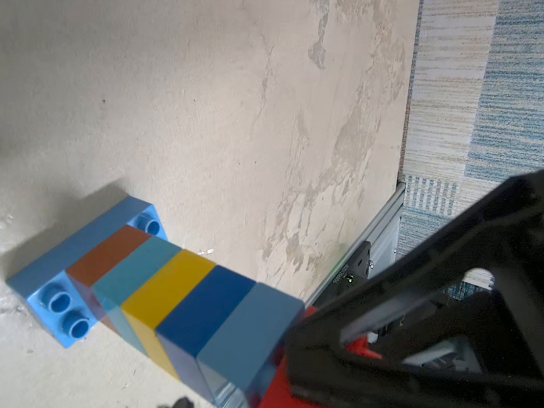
Depth reading at the point at (432, 196) in inches? A rough figure will do. Leave out the unit.
Answer: 26
Depth reading at the point at (104, 148) in inches? A rough figure will do. Leave out the unit.
Answer: 6
Depth reading at the point at (165, 354) in inches? A rough figure will do. Leave out the unit.
Answer: 5
Depth reading at the point at (308, 364) in inches? A rough figure will do. Leave out the unit.
Answer: 3
Depth reading at the point at (222, 37) in inches? A rough figure will do. Leave out the unit.
Answer: 8
